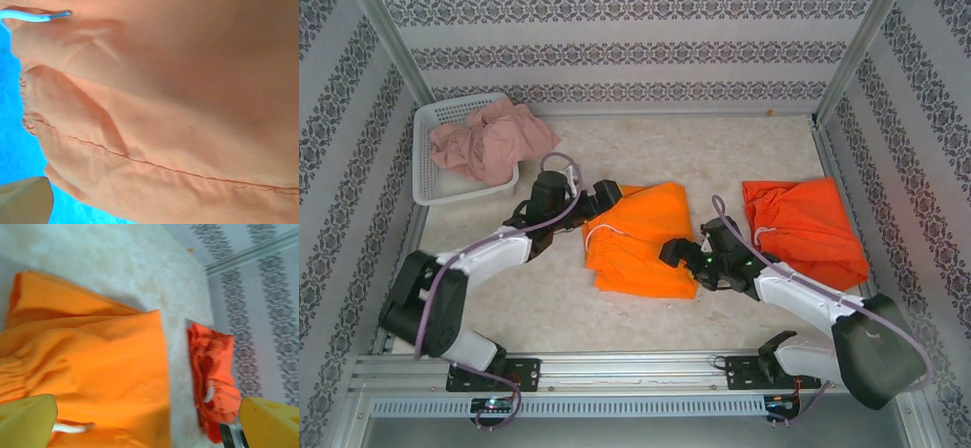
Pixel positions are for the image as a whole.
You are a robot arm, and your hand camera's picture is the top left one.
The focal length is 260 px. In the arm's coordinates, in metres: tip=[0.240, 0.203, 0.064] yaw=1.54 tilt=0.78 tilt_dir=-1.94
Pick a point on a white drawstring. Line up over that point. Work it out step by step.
White drawstring: pixel (32, 16)
Where the gripper would land: (226, 159)
Gap right in the picture ≈ -0.146 m
Gap up in the picture ≈ 0.068 m
Picture right, in the arm's axes = (cos(yaw), sin(yaw)) = (cos(1.54), sin(1.54)) = (0.031, 1.000)
Picture up, in the arm's axes = (-sin(yaw), cos(yaw)) = (-1.000, 0.031)
Move = gap right · picture right + gap up · picture up = -0.146 · (0.031, 1.000) + 0.068 · (-1.000, 0.031) = (-0.073, -0.144) m
Target = tip + move = (0.240, 0.203) + (-0.073, -0.144) = (0.167, 0.059) m
Length of the move = √((-0.073)² + (-0.144)²) = 0.161 m
Lined up before the move (within 0.02 m)? 0.161 ≥ 0.02, so no
